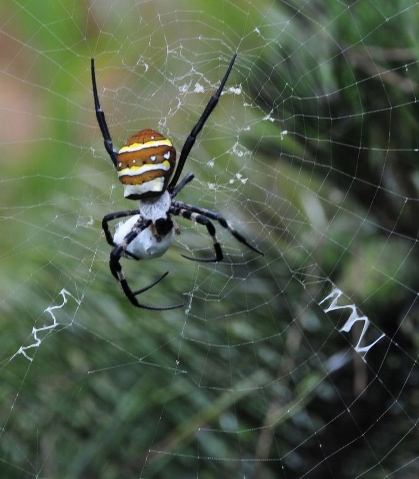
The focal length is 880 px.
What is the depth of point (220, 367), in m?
0.091
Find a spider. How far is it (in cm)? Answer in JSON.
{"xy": [154, 197], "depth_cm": 13.4}
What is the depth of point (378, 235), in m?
0.087
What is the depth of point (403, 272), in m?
0.085
